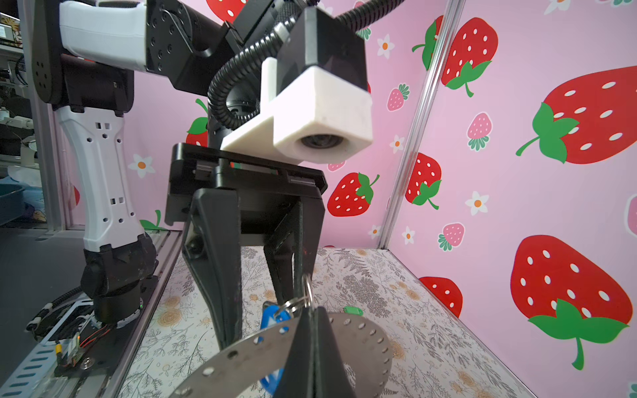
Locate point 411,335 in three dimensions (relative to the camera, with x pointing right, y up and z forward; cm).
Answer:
(22.1, -30.5, 51.3)

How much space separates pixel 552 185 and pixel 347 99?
0.626 meters

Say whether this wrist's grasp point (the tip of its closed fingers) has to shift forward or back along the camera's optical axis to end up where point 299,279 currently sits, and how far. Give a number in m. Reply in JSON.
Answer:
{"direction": "forward", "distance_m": 0.035}

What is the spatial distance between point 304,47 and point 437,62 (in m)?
0.867

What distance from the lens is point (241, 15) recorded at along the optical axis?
0.174m

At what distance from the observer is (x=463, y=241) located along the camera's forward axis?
2.086 feet

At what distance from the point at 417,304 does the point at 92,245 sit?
2.333ft

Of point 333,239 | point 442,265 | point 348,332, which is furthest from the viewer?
point 333,239

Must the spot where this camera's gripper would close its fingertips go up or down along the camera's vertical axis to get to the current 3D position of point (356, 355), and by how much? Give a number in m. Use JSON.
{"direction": "down", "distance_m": 0.030}

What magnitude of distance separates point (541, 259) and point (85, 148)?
33.02 inches

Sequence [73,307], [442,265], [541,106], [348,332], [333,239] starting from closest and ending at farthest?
[348,332] < [73,307] < [541,106] < [442,265] < [333,239]

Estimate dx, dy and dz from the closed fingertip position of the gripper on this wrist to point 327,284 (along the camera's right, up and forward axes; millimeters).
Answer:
(36, -183, 520)

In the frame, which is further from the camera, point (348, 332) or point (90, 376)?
point (90, 376)

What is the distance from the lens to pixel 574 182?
1.444 ft

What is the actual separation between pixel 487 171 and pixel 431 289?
0.372 metres

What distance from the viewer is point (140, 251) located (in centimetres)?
37.7

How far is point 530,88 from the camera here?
1.709ft

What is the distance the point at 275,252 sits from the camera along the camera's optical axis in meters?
0.166

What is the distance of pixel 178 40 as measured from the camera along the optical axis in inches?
6.95

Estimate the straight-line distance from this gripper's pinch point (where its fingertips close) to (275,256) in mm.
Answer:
78

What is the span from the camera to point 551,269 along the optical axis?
1.507ft

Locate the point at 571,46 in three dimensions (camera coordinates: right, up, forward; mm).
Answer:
(532, 286, 462)

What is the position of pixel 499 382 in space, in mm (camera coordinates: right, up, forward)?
(371, -355, 447)

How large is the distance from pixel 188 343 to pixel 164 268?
8.72 inches

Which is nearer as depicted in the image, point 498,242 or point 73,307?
point 73,307

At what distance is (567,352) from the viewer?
424mm
